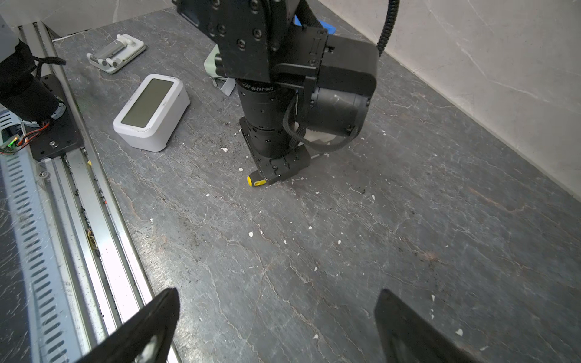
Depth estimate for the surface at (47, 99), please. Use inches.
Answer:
Somewhere near 14.4in.
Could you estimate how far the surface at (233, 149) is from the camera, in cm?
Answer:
38.4cm, roughly.
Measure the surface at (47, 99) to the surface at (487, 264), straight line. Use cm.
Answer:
Looks like 79.8cm.
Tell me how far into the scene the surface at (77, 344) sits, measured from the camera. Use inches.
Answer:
9.9in, roughly.
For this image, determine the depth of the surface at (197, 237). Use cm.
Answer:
Roughly 31.4cm.
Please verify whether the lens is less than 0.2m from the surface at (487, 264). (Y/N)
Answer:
N
